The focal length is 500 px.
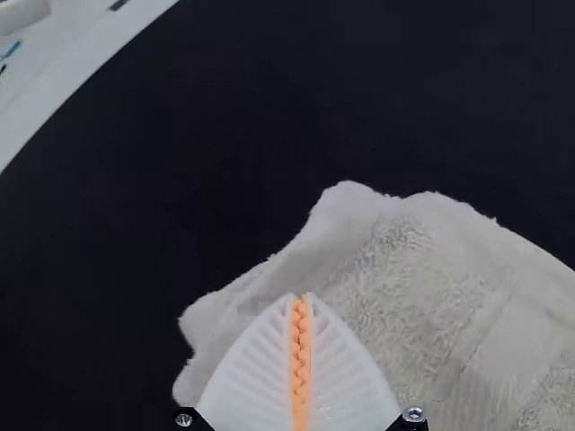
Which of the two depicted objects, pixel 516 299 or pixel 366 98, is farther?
pixel 366 98

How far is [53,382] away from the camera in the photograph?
24.4 cm

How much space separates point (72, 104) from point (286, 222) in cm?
34.2

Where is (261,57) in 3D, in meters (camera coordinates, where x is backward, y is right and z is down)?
(-0.343, -0.024, -0.124)

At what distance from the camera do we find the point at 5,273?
0.325 metres

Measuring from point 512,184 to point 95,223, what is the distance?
25.5 cm

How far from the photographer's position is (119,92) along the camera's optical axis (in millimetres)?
418

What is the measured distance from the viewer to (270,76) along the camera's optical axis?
1.054 ft

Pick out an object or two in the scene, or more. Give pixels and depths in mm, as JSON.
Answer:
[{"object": "towel", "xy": [422, 287], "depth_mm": 187}]

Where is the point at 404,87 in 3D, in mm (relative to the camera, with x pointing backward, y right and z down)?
(-261, 62, -77)

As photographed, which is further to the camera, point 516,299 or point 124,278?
point 124,278

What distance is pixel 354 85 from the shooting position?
27.9 centimetres

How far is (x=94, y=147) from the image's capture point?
0.371 metres

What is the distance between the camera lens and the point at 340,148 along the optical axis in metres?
0.253

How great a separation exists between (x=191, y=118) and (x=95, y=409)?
0.205 meters

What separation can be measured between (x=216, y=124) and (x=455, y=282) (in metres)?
0.193

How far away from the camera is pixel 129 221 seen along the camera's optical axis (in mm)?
293

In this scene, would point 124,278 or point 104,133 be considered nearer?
point 124,278
